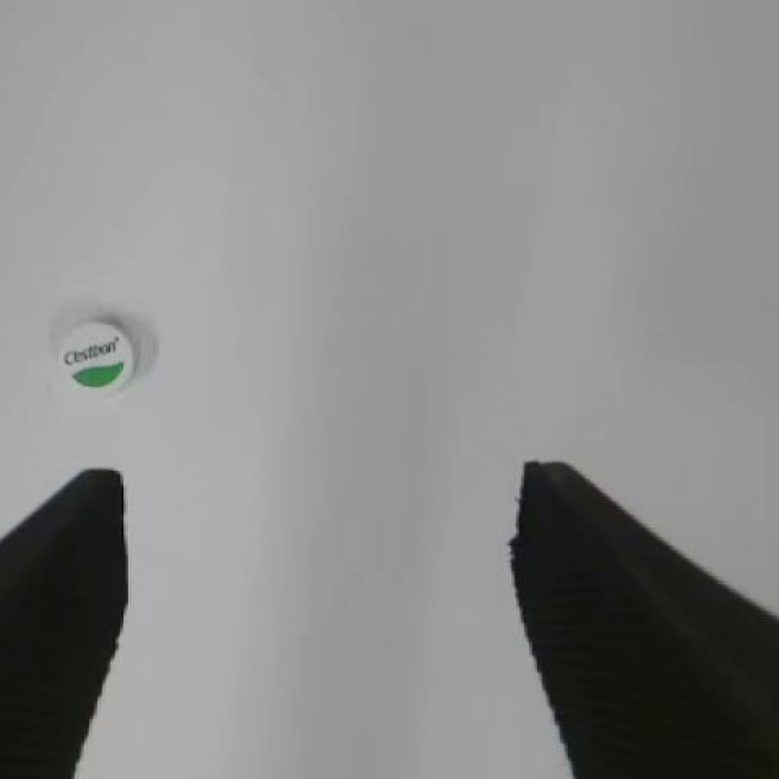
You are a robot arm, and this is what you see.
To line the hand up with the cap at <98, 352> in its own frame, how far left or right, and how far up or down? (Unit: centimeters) 8.8 cm left, then 5.6 cm down
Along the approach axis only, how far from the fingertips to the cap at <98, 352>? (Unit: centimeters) 19.5 cm
